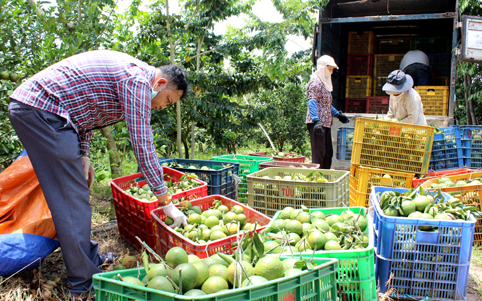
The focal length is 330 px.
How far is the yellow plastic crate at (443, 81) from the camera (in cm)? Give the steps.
Endpoints: (435, 81), (449, 81)
Physical size ≈ 35.6 cm
Apparent size = 449 - 435 = 14 px
Distance = focal length · physical size / apparent size = 330 · 35.6 / 14 = 839.1 cm
